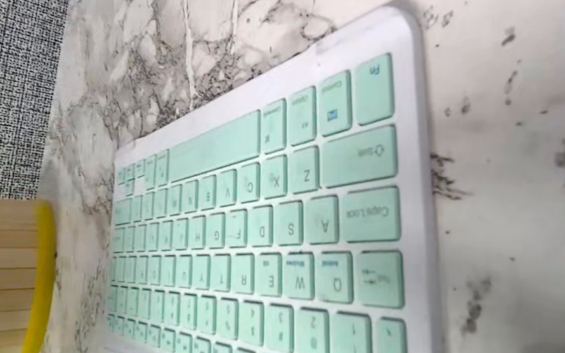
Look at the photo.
Prompt: What is the depth value of the surface at <425, 230>, in mm?
Response: 107 millimetres

Prompt: How far away from the viewer does the surface at <252, 28> sit, in mm?
Response: 180 millimetres

Prompt: i need the depth for the surface at <97, 70>
Give it in mm.
Response: 350 millimetres

Prompt: Camera-to-surface at <454, 189> range, in mm?
Response: 102 millimetres

Prompt: How far does the surface at <22, 194> lie from the point of view of this shot, in mm?
Response: 588 millimetres

Prompt: How far off is the surface at <397, 277> from whoever took this picture, in mm?
Response: 112 millimetres

